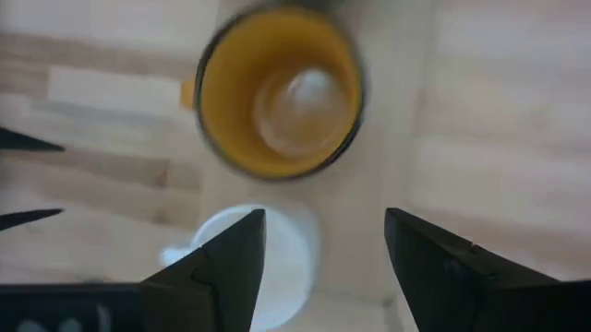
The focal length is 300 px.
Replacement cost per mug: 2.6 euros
How far is the surface at x=460, y=53 away from the surface at x=310, y=29, in centimeters? No need to be exact.
Answer:
18 centimeters
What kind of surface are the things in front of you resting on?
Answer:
A light wooden surface
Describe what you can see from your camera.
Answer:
I'm looking down at a light wooden surface with a yellow-orange mug that has a dark rim, and a white mug below it. Dark gripper fingers show at the bottom of the view, and two dark pointed tips come in from the left. The picture is somewhat blurry.
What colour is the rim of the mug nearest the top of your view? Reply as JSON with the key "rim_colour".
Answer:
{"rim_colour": "black"}
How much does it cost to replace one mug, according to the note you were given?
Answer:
Replacing one mug costs 2.6 euros.
